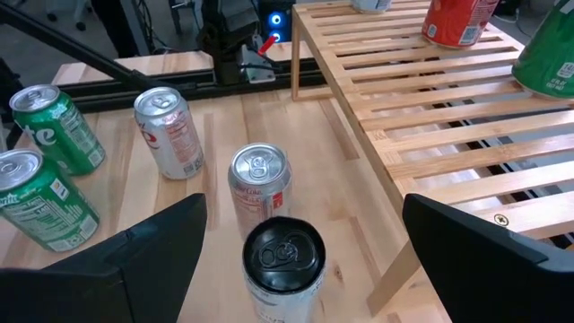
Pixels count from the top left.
Pulling a blind down over this picture from the top, which disappears first: the red can near (457, 17) or the black-topped can near (283, 247)?
Answer: the red can
Sweeping the gripper from the image's left edge toward its right edge, which object does it meet first, the silver can near (164, 120) or the red can near (457, 17)?
Answer: the silver can
From this camera angle, which side of the silver can near (164, 120) should you avoid searching to find the black-topped can near (283, 247): left or right?
Answer: left
Seen from the camera, in which direction would pushing the red can near (457, 17) sideways first bring it nearer to the black-topped can near (283, 247): right or left?
Answer: left
To focus on the silver can near (164, 120) instead of the black-topped can near (283, 247), should a photographer set the lens nearer or farther?
Answer: farther
If a background remover erased everything farther away than the nearer of the red can near (457, 17) and the black-topped can near (283, 247), would the red can near (457, 17) survive?
Answer: no
